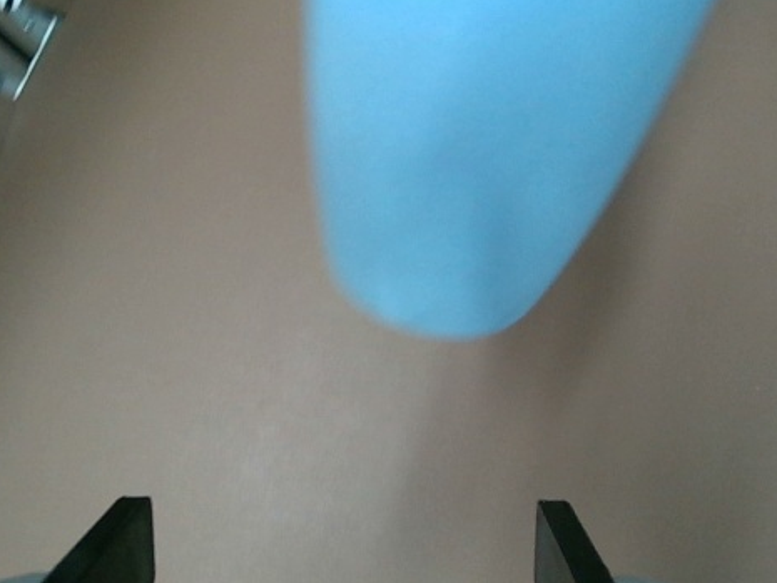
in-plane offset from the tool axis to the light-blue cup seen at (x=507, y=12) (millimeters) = 40 to the right, 126 up
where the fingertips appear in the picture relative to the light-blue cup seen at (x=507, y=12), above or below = below
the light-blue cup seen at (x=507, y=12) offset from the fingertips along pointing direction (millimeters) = 9
